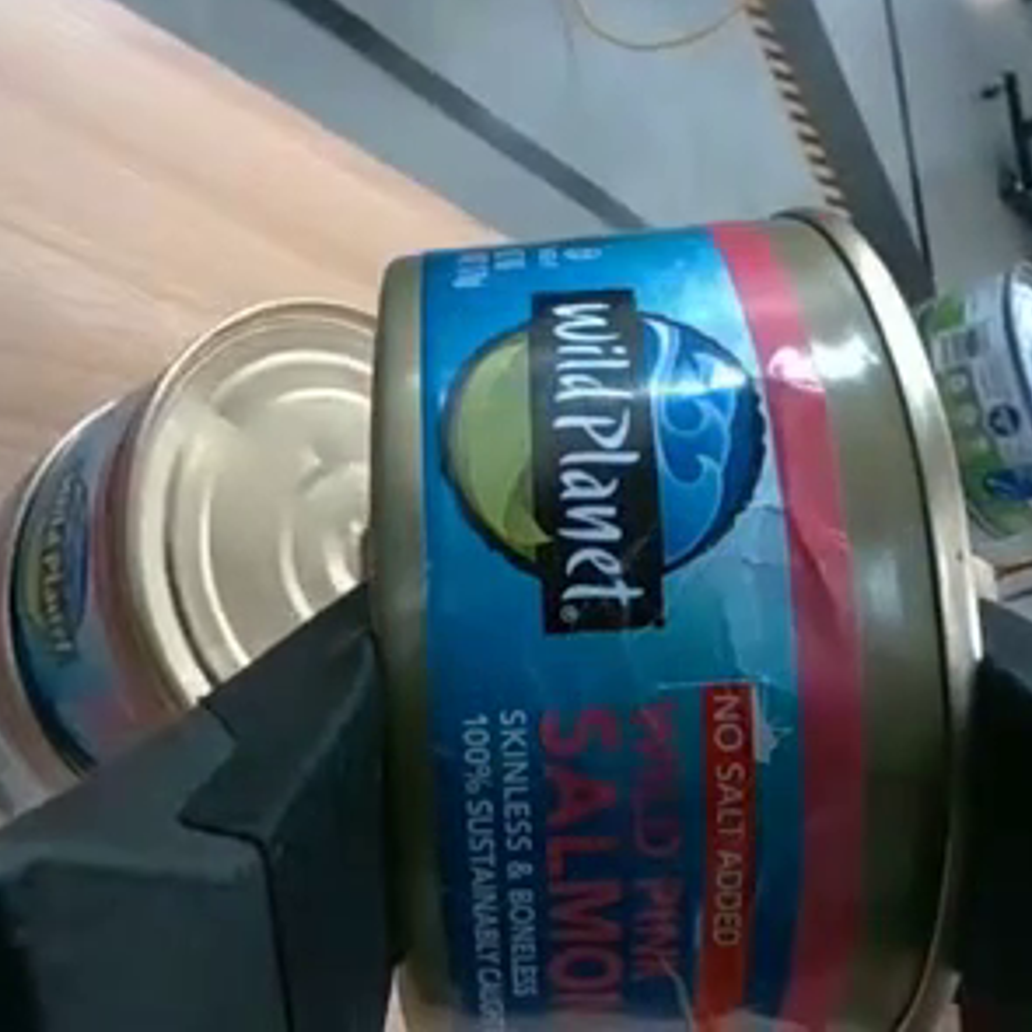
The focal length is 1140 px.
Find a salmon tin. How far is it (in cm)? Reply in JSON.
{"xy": [669, 631], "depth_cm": 8.3}
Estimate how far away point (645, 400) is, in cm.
8.9
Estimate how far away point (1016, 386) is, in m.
0.34
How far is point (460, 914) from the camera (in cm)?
8.5
